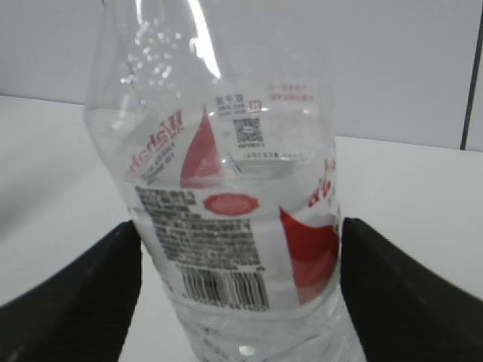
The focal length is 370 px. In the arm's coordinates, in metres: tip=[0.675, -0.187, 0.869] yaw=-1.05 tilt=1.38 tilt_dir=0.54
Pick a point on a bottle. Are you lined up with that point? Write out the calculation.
Bottle: at (226, 225)
Where the gripper would land, going straight down: below the image
Offset right in the image ≈ -0.002 m
Offset up in the image ≈ -0.013 m, after correcting for the viewing angle (in raw pixels, the point is above the landing spot)
Image right, in the arm's axes = (cos(yaw), sin(yaw)) = (cos(-1.05), sin(-1.05)) = (0.498, -0.867)
Image up, in the arm's axes = (-sin(yaw), cos(yaw)) = (0.867, 0.498)
Move = offset right · image right + offset up · image up = -0.002 · (0.498, -0.867) + (-0.013) · (0.867, 0.498) = (-0.012, -0.005) m
Goal = tip + move = (0.675, -0.187) + (-0.012, -0.005) = (0.663, -0.192) m
Length of the move = √((-0.012)² + (-0.005)²) = 0.013 m
Lined up (within 0.02 m)? 0.013 < 0.02, so yes
